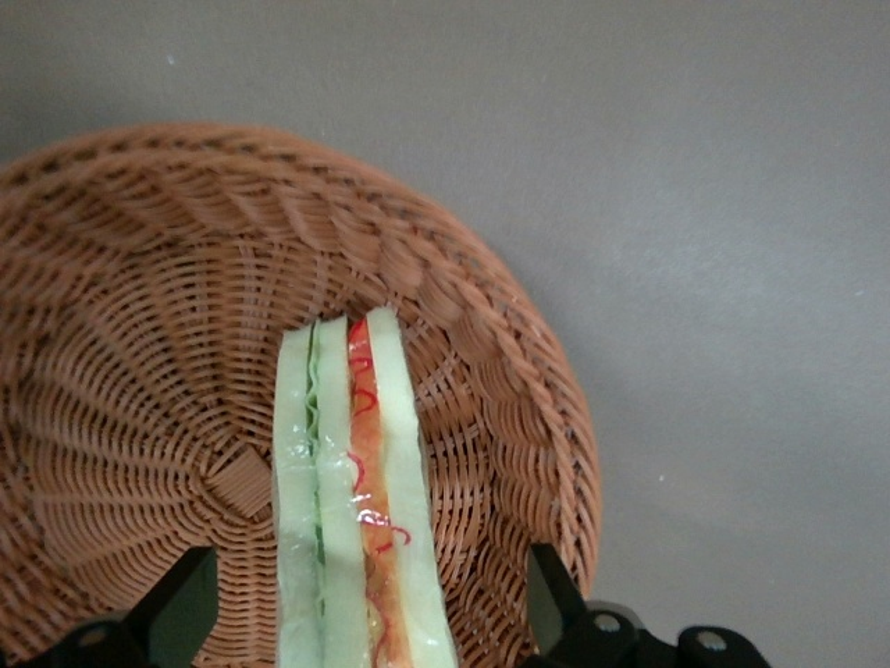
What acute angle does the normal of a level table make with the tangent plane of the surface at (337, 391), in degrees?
45 deg
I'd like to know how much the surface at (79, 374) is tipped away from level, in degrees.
5 deg
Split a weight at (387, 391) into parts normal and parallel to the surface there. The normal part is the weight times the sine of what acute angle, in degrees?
44 deg
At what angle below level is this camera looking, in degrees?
79 deg
